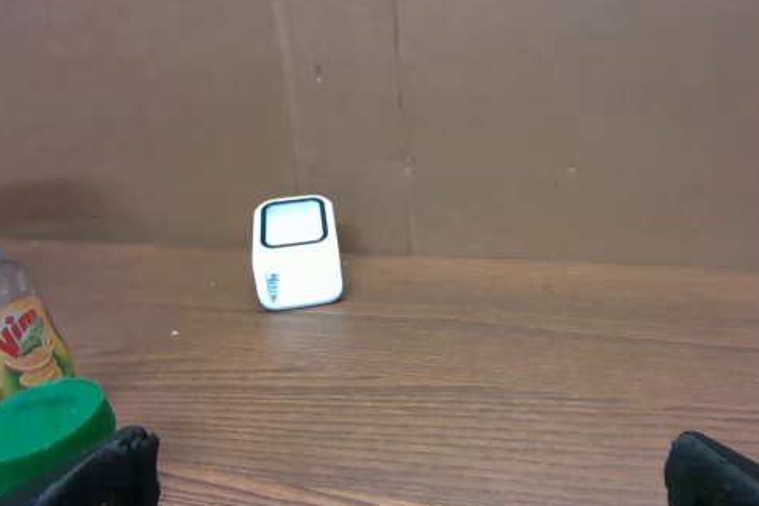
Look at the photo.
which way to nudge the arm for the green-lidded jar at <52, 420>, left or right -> left
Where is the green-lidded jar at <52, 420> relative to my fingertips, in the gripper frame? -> 200 millimetres left; 114 millimetres down; 138 millimetres forward
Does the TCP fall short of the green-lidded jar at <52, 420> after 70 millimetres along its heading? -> yes
